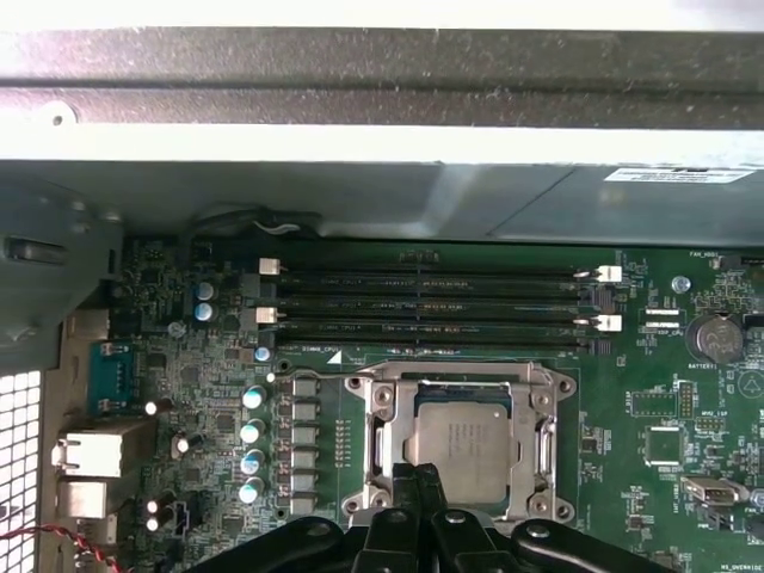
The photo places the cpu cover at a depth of 20.4cm.
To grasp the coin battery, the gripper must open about 2.2cm.
